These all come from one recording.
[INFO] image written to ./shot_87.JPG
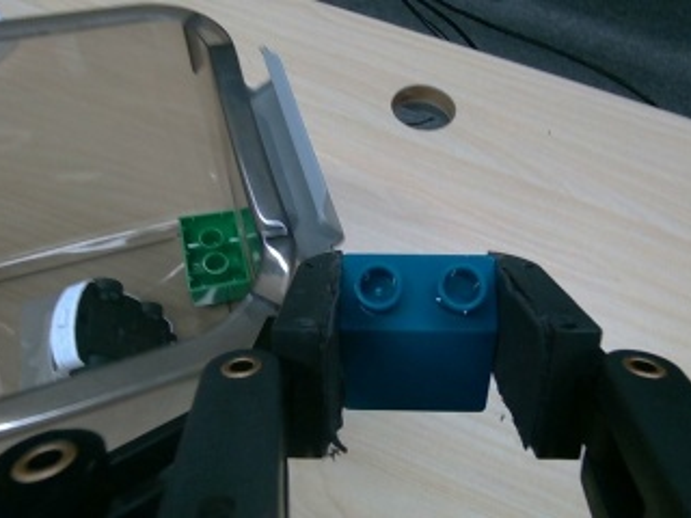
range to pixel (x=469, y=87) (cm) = 36.9
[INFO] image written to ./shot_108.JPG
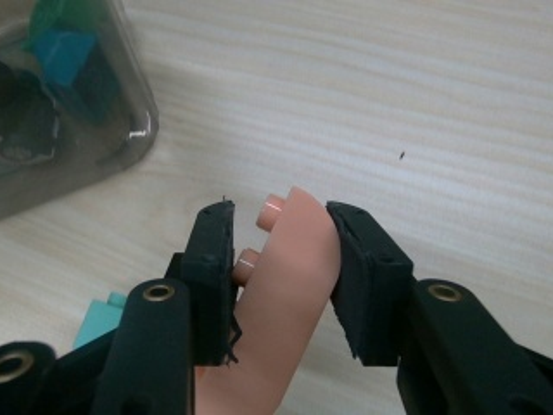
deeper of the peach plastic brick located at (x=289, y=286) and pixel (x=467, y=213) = pixel (x=467, y=213)
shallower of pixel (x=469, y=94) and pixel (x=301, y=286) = pixel (x=301, y=286)
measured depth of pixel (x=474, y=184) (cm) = 18.3
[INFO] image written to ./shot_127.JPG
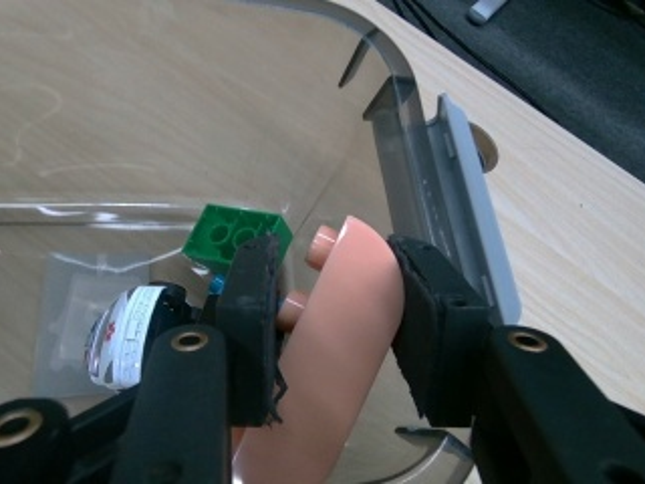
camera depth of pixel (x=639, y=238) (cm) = 34.8
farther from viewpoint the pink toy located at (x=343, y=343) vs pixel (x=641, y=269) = pixel (x=641, y=269)
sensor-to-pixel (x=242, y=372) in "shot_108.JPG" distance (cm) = 8.3
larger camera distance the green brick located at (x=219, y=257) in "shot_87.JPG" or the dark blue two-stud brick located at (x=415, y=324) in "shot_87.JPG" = green brick
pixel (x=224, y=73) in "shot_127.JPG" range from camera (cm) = 29.9
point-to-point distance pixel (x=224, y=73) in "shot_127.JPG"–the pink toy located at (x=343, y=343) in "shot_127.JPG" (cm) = 26.2
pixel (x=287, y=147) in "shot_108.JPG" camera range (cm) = 19.1
